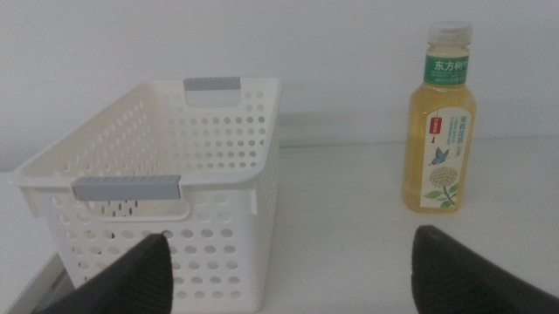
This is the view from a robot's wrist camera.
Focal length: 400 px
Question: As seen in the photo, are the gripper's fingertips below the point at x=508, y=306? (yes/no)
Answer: no

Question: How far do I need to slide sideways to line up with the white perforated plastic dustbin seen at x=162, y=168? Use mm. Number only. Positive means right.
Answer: -161

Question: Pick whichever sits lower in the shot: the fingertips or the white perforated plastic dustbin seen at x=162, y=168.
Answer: the fingertips

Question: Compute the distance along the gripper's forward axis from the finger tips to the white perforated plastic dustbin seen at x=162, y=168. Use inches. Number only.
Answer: 15.2

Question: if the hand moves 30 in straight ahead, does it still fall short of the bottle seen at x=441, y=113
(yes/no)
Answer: no

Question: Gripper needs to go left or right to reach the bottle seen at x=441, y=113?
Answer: right

